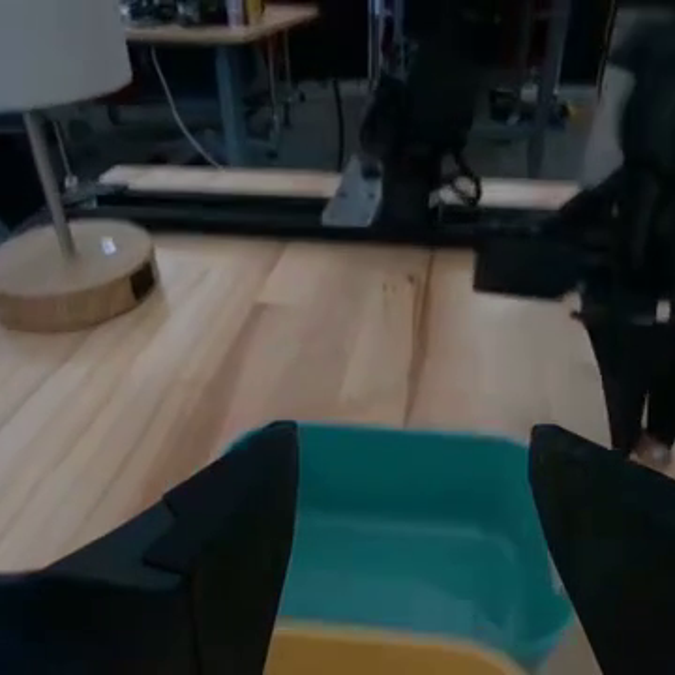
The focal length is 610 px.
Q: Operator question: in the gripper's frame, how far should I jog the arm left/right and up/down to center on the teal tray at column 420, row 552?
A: right: 2.1 cm, down: 14.7 cm
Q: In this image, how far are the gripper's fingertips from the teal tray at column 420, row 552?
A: 21.4 cm
